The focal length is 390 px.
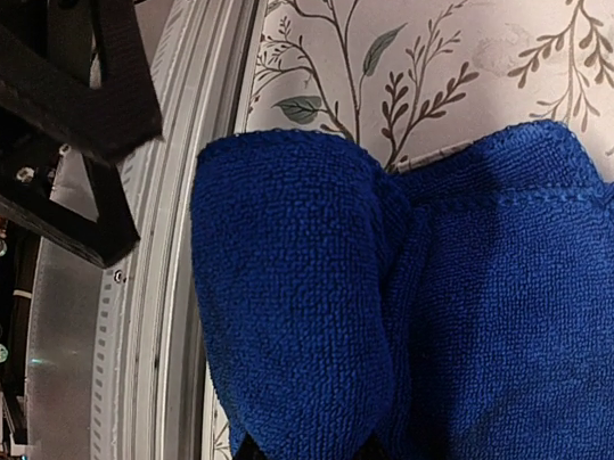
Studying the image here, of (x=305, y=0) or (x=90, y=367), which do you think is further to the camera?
(x=90, y=367)

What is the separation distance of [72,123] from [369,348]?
2.79 inches

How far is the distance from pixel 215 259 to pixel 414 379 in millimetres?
62

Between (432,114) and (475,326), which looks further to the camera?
(432,114)

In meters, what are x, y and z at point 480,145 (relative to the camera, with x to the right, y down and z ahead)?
(0.049, -0.024, 0.101)

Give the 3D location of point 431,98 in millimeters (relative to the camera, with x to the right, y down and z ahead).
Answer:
(43, -46, 126)

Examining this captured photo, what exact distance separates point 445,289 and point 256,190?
5.7 cm

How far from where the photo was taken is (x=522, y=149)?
0.297 feet

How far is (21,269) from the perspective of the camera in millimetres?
688

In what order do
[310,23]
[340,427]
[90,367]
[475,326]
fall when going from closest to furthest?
[340,427]
[475,326]
[310,23]
[90,367]

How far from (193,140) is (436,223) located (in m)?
0.18

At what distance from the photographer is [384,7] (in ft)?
0.50

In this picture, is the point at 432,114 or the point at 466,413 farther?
the point at 432,114

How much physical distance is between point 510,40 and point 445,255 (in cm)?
7.9

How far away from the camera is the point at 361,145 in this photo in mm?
143

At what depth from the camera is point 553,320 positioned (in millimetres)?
77

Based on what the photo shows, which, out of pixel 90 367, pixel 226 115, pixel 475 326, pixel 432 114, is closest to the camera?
pixel 475 326

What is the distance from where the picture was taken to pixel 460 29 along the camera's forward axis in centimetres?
12.3

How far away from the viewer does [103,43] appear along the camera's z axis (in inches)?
2.70

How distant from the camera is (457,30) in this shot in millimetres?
124

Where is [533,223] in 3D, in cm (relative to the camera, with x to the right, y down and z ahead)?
(5.7, -0.2, 8.7)

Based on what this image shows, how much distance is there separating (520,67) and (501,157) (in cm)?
3.8

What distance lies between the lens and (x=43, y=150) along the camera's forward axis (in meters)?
0.12
